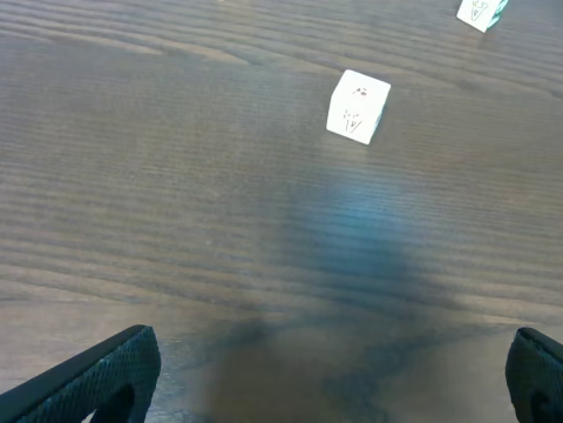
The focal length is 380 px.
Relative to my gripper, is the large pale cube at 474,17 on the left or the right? right
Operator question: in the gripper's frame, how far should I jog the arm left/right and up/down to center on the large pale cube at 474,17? 5.0 inches to the right, 3.1 inches up
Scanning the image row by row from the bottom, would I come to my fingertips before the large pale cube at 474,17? yes
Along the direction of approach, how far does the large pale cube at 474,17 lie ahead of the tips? 12.1 inches
